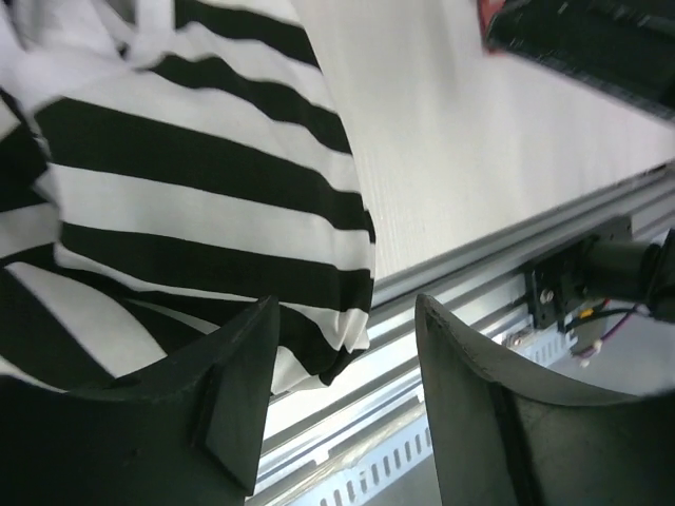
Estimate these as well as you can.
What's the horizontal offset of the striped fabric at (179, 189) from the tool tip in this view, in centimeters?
left: 5.7
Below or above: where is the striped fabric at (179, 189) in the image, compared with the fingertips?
above
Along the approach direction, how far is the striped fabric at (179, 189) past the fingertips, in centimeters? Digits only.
2.5
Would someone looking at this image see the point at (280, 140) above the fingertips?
yes
